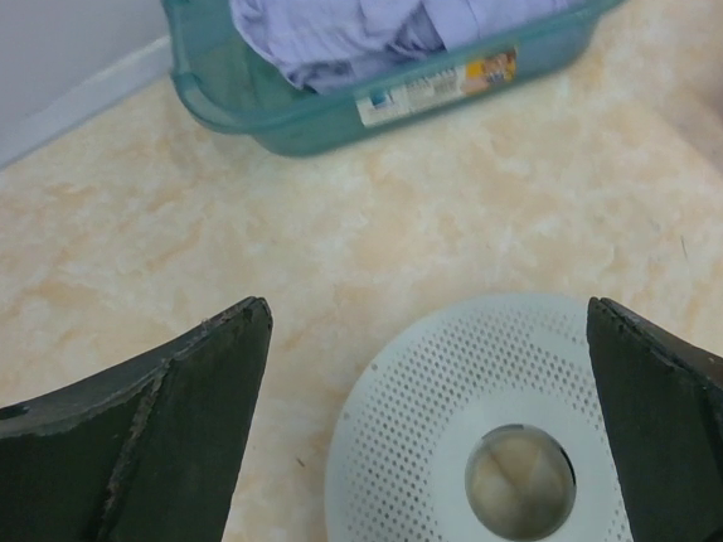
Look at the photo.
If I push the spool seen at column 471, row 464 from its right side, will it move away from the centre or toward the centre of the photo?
toward the centre
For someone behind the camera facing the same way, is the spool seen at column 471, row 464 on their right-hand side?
yes
